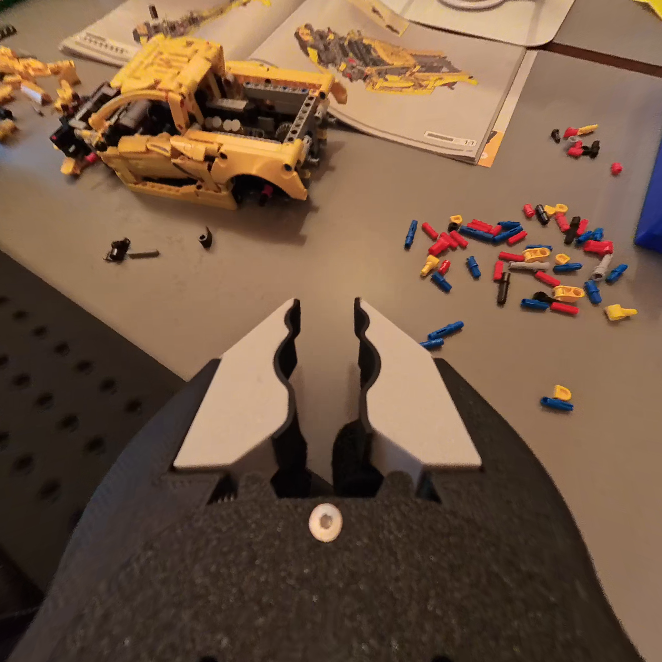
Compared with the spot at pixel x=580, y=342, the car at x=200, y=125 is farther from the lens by 3.8 centimetres.
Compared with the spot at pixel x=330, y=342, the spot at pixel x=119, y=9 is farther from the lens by 18.4 centimetres.
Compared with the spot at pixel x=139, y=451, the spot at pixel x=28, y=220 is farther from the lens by 17.2 centimetres.
